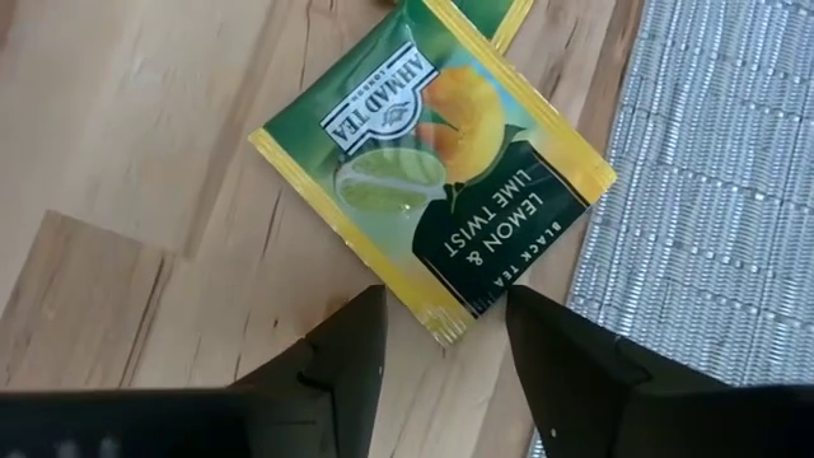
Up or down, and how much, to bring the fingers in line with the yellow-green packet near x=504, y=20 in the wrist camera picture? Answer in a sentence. To bring the jaws onto the yellow-green packet near x=504, y=20 vertically in the wrist view, the gripper should travel 0.069 meters up.
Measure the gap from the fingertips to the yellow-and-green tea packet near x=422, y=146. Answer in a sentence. The gap from the gripper tips to the yellow-and-green tea packet near x=422, y=146 is around 0.041 meters.
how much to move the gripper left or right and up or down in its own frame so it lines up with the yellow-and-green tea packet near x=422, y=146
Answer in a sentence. The in-plane displacement from the gripper axis to the yellow-and-green tea packet near x=422, y=146 amounts to 0.008 meters left and 0.039 meters up.
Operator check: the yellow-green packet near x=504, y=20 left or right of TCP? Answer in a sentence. To bring the tool in line with the yellow-green packet near x=504, y=20, nudge it right.
